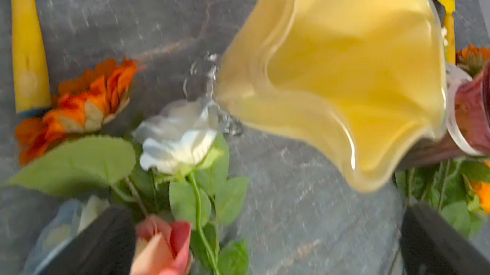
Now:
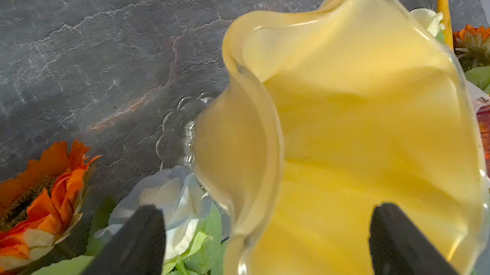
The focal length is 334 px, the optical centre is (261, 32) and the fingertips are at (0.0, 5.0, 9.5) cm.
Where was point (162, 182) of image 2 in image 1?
[186, 104]
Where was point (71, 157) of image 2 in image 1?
[123, 63]
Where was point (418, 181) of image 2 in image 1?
[396, 95]
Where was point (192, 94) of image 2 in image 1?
[217, 50]
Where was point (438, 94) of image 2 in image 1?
[417, 31]
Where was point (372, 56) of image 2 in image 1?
out of view
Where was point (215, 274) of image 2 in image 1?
[219, 200]
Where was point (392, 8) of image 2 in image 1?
out of view
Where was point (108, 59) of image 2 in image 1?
[155, 7]
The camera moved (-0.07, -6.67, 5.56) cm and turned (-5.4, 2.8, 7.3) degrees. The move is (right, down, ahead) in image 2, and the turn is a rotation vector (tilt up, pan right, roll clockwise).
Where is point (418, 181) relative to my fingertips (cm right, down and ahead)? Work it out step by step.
In image 1: (396, 95)
Lens distortion: small
Corrected for the turn = (396, 95) rotated by (5.4, -2.8, -7.3) degrees = (381, 46)
Shift in y = 46 - 181 = -135 px
Pixels from centre = 46 - 32 = 14 px
Depth = (focal length × move down - pixels from centre × move ahead) / shift = (334 × (-6.67) - 14 × 5.56) / (-135) = (-2227.78 - 77.84) / (-135) = -2305.62 / (-135) = 17.1 cm
Right of the camera ≈ 8.0 cm
Down from the camera ≈ 7.2 cm
From the fingertips = (right, down, depth) - fingertips = (8.0, 7.2, 17.1) - (0.0, 5.0, 9.5) = (8.0, 2.2, 7.6) cm
Between the fingers? no
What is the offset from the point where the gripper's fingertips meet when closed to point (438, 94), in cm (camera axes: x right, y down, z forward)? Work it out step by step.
In image 1: (417, 31)
Lens distortion: small
Corrected for the turn = (417, 31) rotated by (5.4, -2.8, -7.3) degrees = (395, -19)
Shift in y = -19 - 94 = -113 px
Pixels from centre = -19 - 32 = -51 px
Depth = (focal length × move down - pixels from centre × move ahead) / shift = (334 × (-6.67) - (-51) × 5.56) / (-113) = (-2227.78 - (-283.56)) / (-113) = -1944.22 / (-113) = 17.2 cm
Right of the camera ≈ 9.1 cm
Down from the camera ≈ 3.0 cm
From the fingertips = (right, down, depth) - fingertips = (9.1, 3.0, 17.2) - (0.0, 5.0, 9.5) = (9.1, -2.0, 7.7) cm
Between the fingers? no
